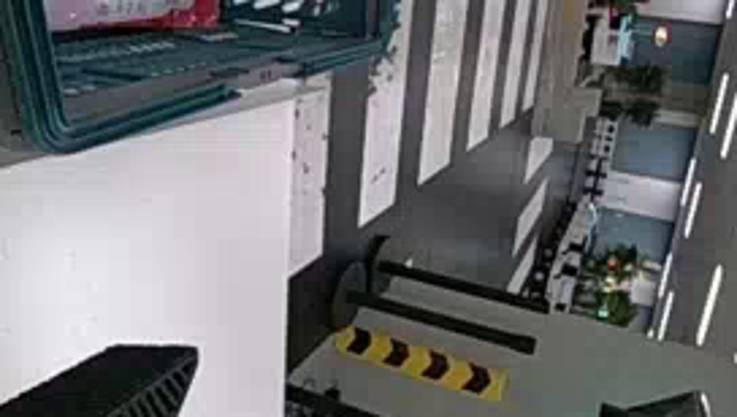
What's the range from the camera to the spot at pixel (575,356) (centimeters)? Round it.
274 centimeters.
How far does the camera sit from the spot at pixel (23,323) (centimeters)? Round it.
41 centimeters.
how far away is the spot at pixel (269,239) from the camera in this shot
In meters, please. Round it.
0.66 meters.
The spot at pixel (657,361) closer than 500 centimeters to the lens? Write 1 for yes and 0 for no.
1
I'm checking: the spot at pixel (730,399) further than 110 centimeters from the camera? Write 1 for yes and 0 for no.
1
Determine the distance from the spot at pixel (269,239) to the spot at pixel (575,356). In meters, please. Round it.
2.44 meters.
